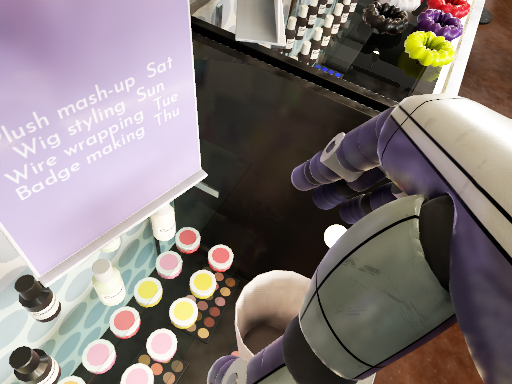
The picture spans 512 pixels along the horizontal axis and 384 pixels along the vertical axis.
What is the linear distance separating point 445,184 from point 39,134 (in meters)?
0.274

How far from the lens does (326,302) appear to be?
8.9 centimetres

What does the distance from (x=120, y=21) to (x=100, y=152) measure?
4.22 inches

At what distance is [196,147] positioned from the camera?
0.419 m

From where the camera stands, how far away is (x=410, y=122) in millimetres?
106

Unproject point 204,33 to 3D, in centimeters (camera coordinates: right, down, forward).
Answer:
(-8.7, -26.8, 64.7)

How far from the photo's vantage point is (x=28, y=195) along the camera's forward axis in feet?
0.957

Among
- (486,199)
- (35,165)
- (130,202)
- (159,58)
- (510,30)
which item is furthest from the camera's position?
(510,30)

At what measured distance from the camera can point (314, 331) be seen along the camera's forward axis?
0.093 metres

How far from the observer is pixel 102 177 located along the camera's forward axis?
0.339m

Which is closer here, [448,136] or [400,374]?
[448,136]

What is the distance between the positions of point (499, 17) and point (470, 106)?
378.8 centimetres

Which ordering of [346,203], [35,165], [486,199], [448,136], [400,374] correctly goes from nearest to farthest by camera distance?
[486,199] → [448,136] → [346,203] → [35,165] → [400,374]

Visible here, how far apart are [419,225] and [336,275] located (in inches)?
0.84

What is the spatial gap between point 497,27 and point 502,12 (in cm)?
30.6

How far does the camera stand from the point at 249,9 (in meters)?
0.686

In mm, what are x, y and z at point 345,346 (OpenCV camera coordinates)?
(20, 35, 87)

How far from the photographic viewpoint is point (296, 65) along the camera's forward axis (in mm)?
610

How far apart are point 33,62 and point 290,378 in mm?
243

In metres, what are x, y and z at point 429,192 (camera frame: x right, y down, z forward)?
(0.040, 0.000, 0.087)

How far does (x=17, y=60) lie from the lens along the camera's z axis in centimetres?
23.4

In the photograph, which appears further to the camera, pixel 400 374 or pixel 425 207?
pixel 400 374

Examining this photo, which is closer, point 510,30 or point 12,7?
point 12,7
